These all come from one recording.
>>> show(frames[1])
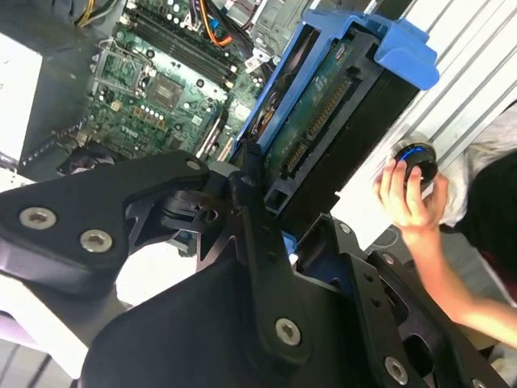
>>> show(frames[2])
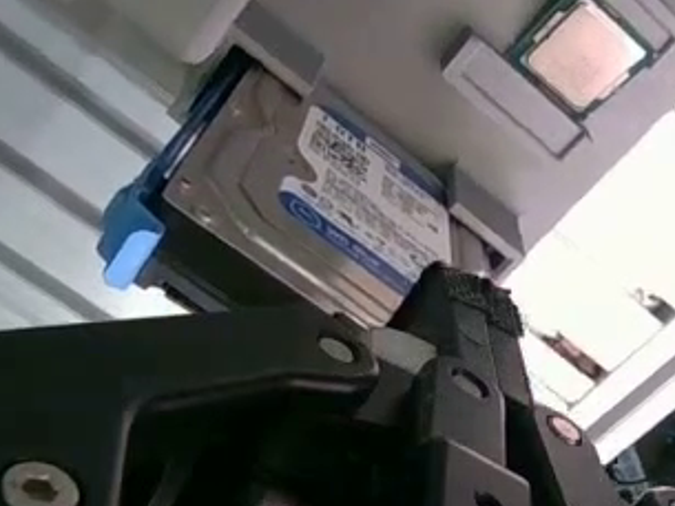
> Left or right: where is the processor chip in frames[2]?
Right
